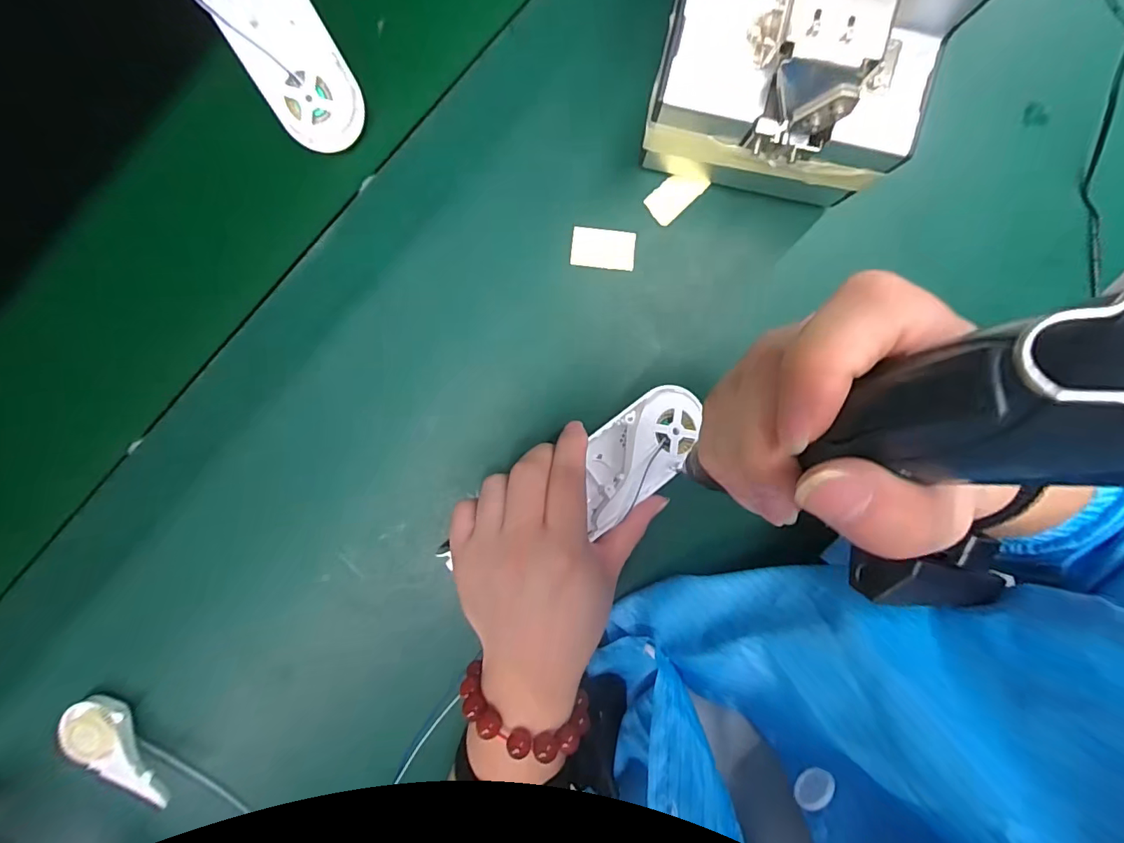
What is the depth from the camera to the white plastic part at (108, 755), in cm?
36.1
